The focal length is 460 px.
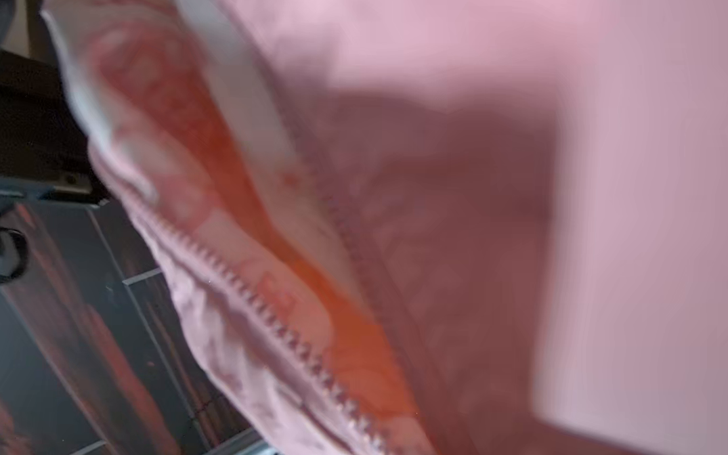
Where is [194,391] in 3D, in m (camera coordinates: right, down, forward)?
(-0.273, 0.258, 0.798)

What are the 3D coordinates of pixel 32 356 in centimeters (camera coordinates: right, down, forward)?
(-42.2, 16.0, 66.5)

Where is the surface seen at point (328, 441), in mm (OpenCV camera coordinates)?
(-8, 49, 112)

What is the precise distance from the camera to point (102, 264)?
65.8 cm

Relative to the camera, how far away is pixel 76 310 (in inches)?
26.23

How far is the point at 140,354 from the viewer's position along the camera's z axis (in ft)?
2.401

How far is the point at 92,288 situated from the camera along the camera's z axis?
665 millimetres

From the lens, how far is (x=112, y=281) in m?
0.673

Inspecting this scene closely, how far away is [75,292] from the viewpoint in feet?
2.157

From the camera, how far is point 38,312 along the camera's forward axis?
647mm

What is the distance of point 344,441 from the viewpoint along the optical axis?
4.28 inches

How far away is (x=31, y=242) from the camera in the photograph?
61.3 centimetres
